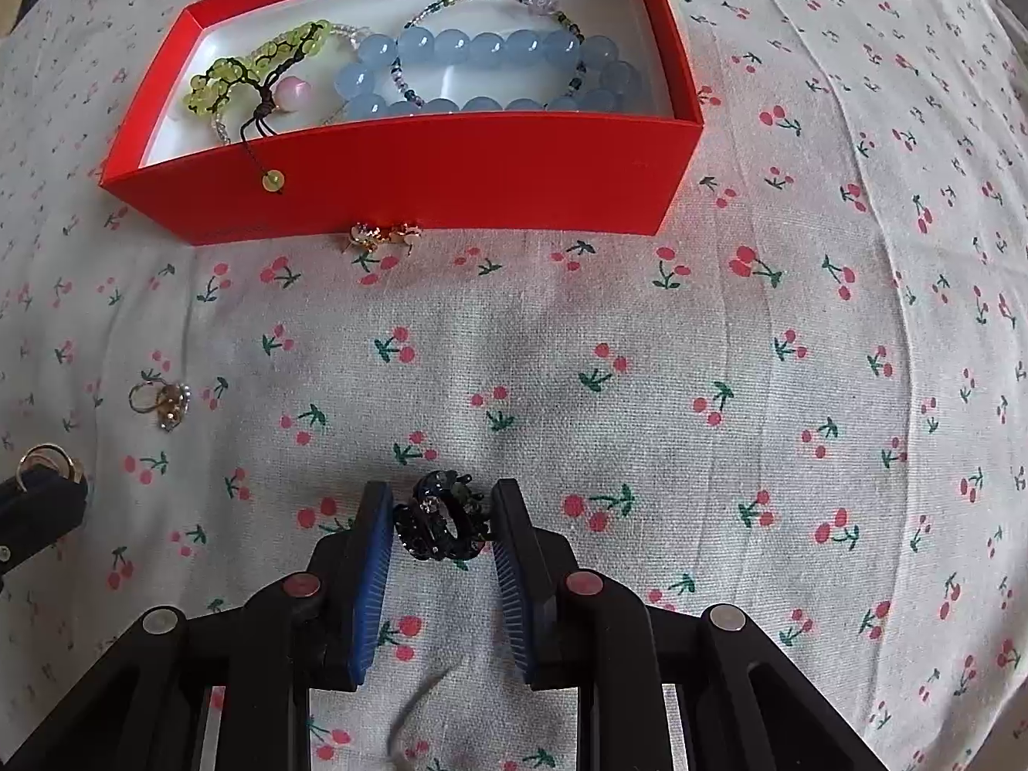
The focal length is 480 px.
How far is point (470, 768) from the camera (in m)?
0.10
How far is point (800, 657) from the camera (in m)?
0.09
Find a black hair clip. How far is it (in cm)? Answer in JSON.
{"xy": [422, 525], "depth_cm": 11.7}
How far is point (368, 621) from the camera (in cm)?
7.6
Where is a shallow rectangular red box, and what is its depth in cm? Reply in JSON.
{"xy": [464, 170], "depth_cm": 11.3}
